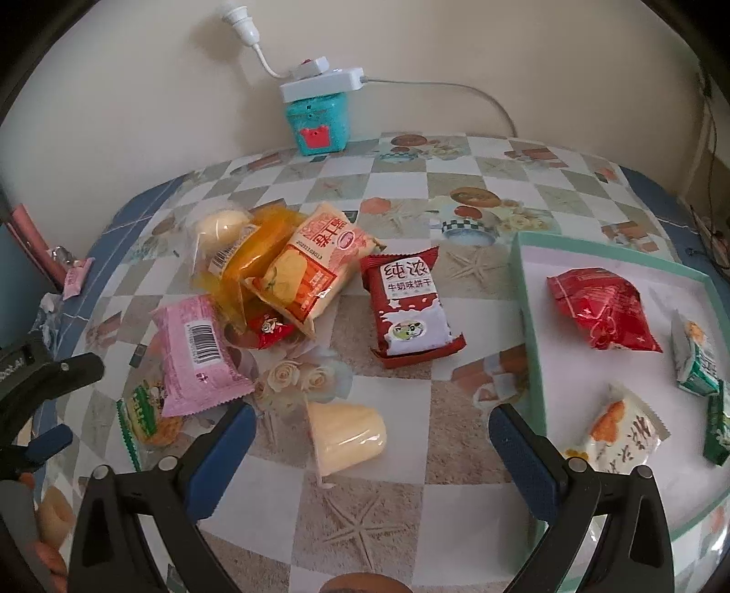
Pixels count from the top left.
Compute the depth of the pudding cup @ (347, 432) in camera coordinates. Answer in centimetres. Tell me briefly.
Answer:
The estimated depth of the pudding cup @ (347, 432) from the camera is 12 centimetres.
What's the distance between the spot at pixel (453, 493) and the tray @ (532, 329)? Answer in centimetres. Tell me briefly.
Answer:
Measured point to point, the spot at pixel (453, 493) and the tray @ (532, 329) are 10 centimetres apart.
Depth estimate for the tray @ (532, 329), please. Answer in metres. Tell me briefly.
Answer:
The distance between the lens and the tray @ (532, 329) is 0.14 metres.
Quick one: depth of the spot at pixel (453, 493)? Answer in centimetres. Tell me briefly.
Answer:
In this image, the depth of the spot at pixel (453, 493) is roughly 13 centimetres.
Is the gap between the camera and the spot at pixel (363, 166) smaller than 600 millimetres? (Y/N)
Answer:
Y
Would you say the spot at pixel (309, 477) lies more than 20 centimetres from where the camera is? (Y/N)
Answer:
N
